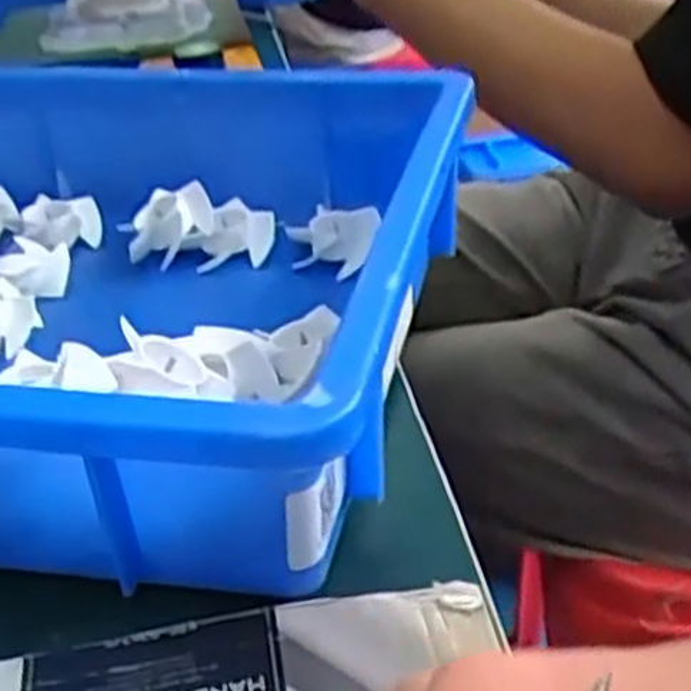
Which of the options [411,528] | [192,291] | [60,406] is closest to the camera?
[60,406]

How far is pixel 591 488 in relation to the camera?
2.335 feet

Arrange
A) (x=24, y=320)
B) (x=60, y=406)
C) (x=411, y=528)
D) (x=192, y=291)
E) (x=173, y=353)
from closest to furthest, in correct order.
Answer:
(x=60, y=406) < (x=173, y=353) < (x=24, y=320) < (x=192, y=291) < (x=411, y=528)

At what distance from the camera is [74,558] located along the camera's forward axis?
1.057 feet

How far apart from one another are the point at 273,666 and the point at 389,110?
0.293 metres

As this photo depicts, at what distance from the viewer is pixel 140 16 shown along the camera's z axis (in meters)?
0.660

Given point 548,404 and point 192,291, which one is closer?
point 192,291

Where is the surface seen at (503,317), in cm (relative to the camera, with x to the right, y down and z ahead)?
(11.8, -2.1, 77.5)

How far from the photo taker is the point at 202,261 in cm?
50.8

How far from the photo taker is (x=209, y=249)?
0.508m

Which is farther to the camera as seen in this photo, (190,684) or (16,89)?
(16,89)

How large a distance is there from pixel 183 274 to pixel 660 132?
27.9 cm

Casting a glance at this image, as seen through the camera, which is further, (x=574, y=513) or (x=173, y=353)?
(x=574, y=513)

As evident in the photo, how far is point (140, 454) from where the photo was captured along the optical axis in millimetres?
271

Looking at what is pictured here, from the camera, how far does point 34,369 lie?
1.335 feet

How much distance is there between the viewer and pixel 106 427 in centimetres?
27.0

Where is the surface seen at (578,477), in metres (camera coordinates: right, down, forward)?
(0.160, 0.091, 0.709)

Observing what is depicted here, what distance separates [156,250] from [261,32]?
50.2 cm

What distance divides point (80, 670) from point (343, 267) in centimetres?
24.3

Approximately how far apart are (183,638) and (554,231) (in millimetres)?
611

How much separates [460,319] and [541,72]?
0.211 metres

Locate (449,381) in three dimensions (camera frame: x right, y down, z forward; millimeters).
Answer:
(72, 25, 724)

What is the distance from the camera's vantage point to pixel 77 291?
49.4 centimetres
